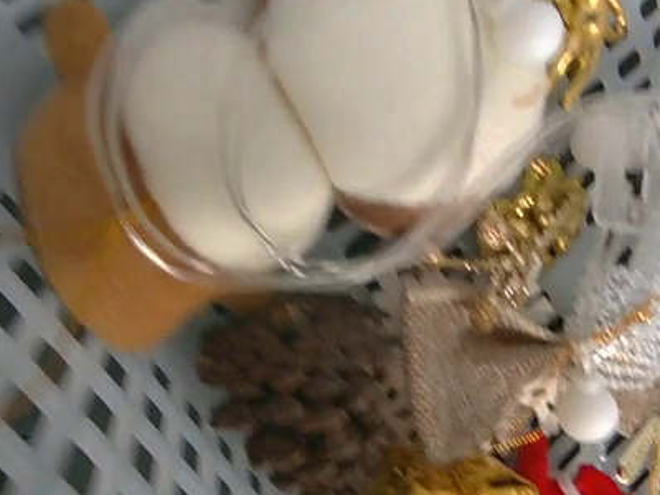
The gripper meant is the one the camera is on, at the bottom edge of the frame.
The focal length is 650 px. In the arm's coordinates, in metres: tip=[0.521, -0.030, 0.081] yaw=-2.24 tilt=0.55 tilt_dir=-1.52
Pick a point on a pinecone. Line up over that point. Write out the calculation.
Pinecone: at (307, 395)
Where the gripper would land: (252, 367)
Error right in the picture ~ 0.013 m
Error up in the picture ~ -0.009 m
Picture right, in the arm's axes = (cos(yaw), sin(yaw)) = (cos(-2.24), sin(-2.24)) = (-0.620, -0.784)
Picture up, in the arm's axes = (-sin(yaw), cos(yaw)) = (0.784, -0.620)
Move = error right * picture right + error up * picture up = 0.013 * (-0.620, -0.784) + (-0.009) * (0.784, -0.620) = (-0.015, -0.005) m
Goal = tip + move = (0.521, -0.030) + (-0.015, -0.005) = (0.506, -0.035) m
Length of the move = sqrt((-0.015)**2 + (-0.005)**2) = 0.016 m
Lined up already (within 0.02 m)? 0.016 < 0.02, so yes
